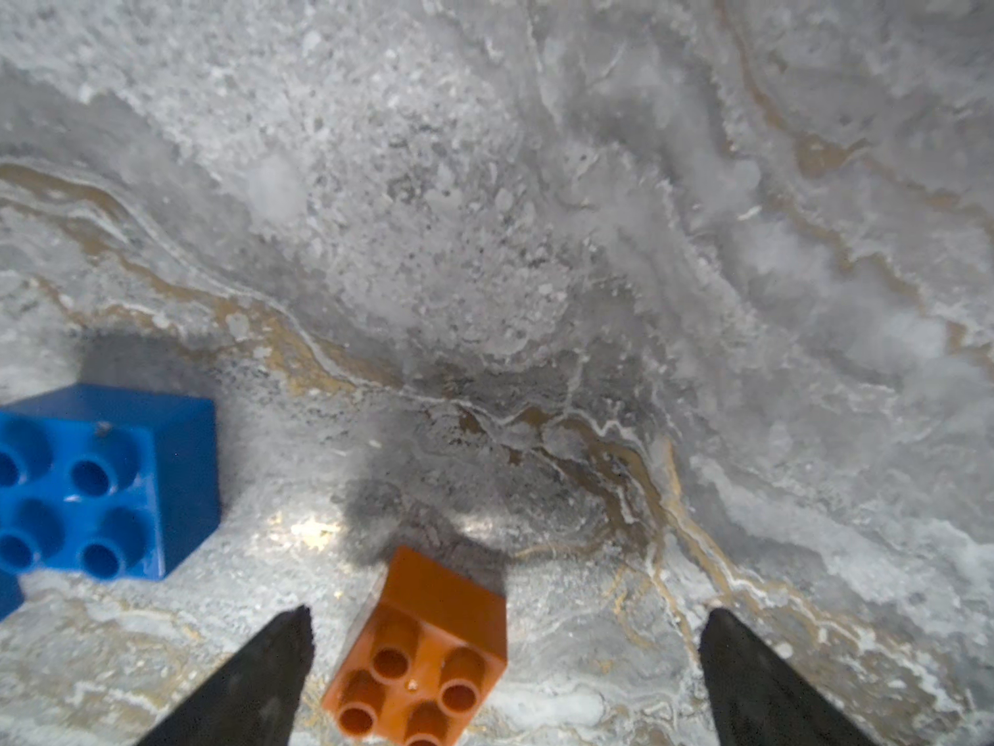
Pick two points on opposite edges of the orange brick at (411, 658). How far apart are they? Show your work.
True size ≈ 3.0 cm
Opposite edges: (361, 633), (486, 696)
Size in the image = √((486 - 361)² + (696 - 633)²) = 140 px
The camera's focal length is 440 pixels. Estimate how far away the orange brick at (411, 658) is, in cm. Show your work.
Depth = focal length · true size / size in the image = 440 · 3.0 / 140 = 9.4 cm
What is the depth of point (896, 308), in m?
0.099
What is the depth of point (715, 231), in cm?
9.5
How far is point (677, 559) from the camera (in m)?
0.113
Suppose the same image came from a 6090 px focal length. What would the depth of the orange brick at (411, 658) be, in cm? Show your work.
Depth = focal length · true size / size in the image = 6090 · 3.0 / 140 = 130.5 cm
